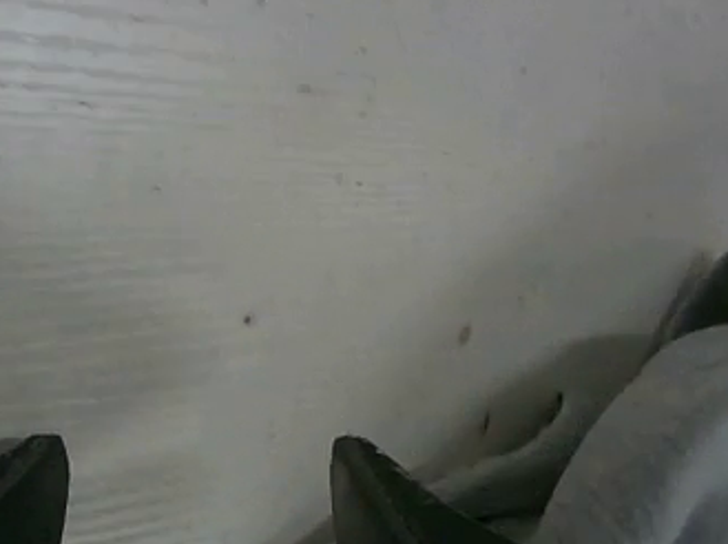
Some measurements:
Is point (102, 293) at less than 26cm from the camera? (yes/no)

Yes.

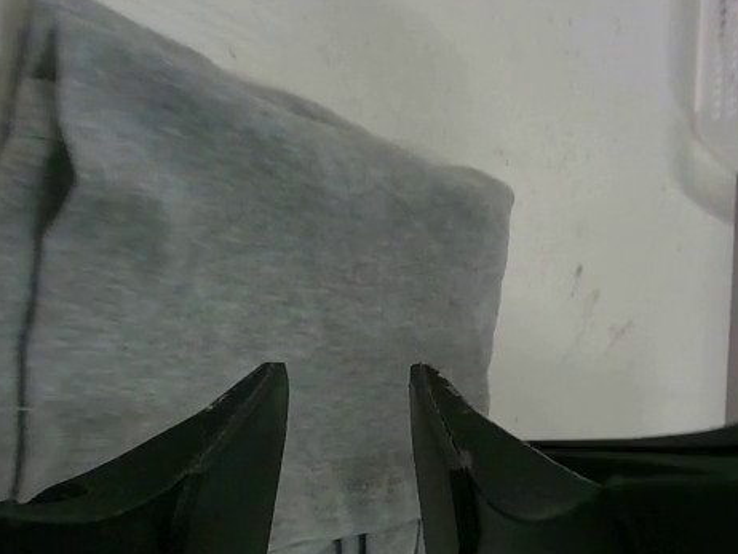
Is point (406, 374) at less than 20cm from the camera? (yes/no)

No.

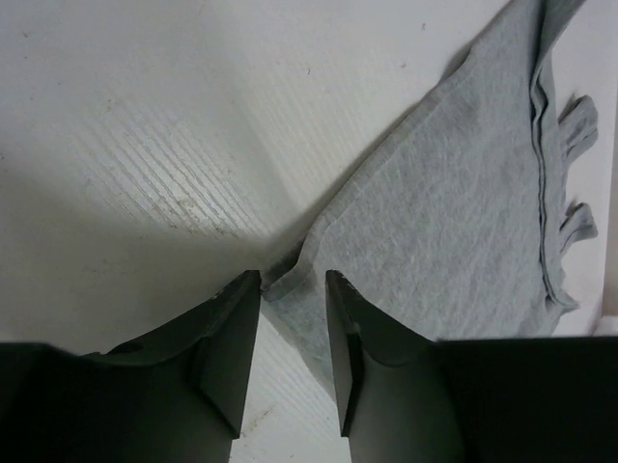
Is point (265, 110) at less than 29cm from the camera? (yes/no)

Yes.

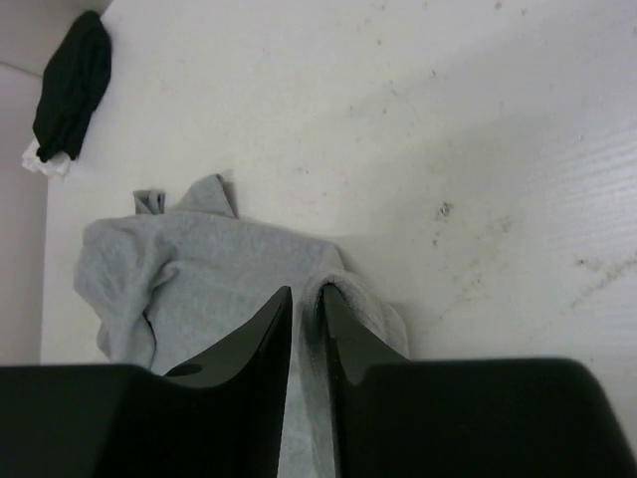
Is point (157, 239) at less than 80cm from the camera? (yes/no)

Yes.

